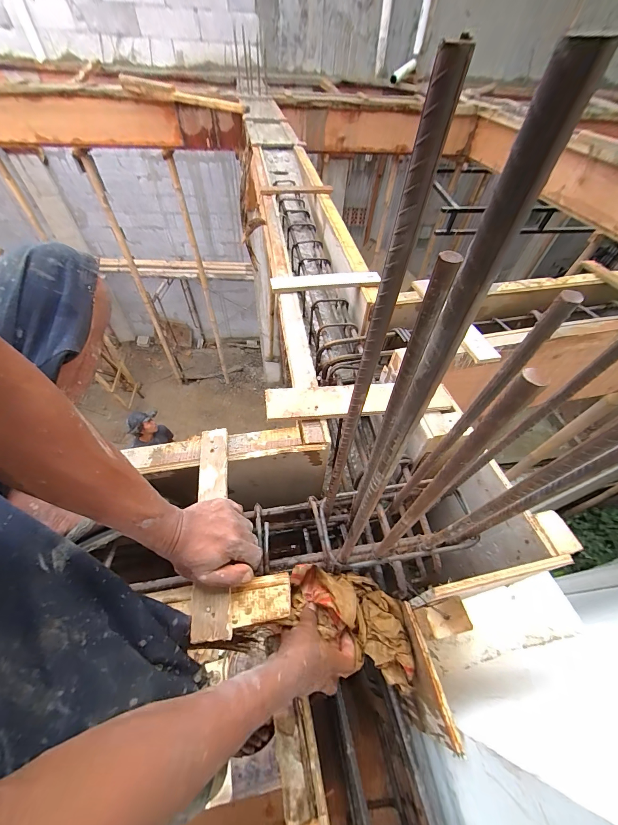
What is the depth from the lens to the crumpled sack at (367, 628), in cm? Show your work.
Edge pixels: (290, 576), (414, 658)
Actual size across the line of sight ≈ 23.1 cm
Size in the image = √((414 - 290)² + (658 - 576)²) = 149 px
Focal length ≈ 300 px
Distance from the camera = focal length × actual size / size in the image = 300 × 23.1 / 149 = 46.5 cm
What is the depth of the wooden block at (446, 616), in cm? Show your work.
Edge pixels: (419, 626), (466, 610)
Actual size across the line of sight ≈ 7.1 cm
Size in the image = √((466 - 419)² + (626 - 610)²) = 50 px
Distance from the camera = focal length × actual size / size in the image = 300 × 7.1 / 50 = 42.6 cm
